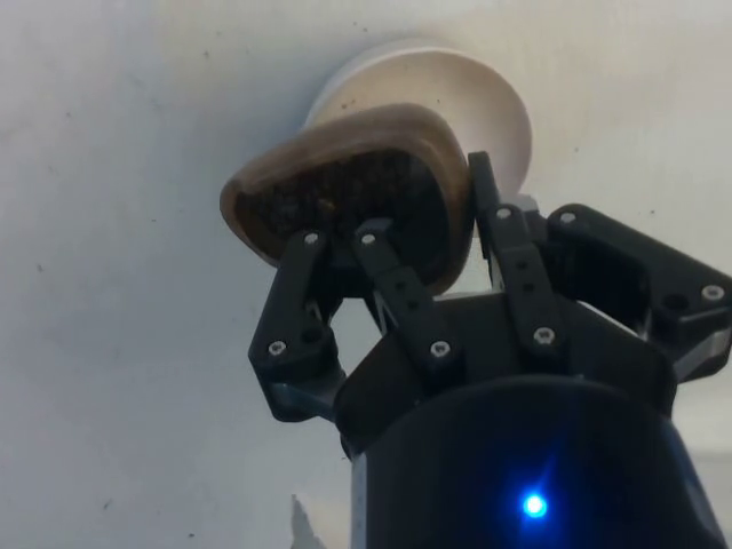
(1) In this picture, how far from the camera is the spot at x=42, y=206?
Solution: 39.6cm.
(2) Checking: how far is the desk at pixel x=104, y=287 from my camera right now?
Solution: 43.8cm.
(3) Could you figure out which of the spot at x=212, y=281 and the white bowl at pixel x=480, y=103 is farther away?
Solution: The spot at x=212, y=281.
(4) How far is the spot at x=208, y=414 from where the picture was taken?
Solution: 52.7cm.
(5) What's the depth to the spot at x=657, y=251?
Solution: 16.5cm.
(6) Depth to the spot at x=587, y=85, please.
Solution: 38.5cm.
(7) please estimate depth for the spot at x=132, y=435
Solution: 53.3cm.
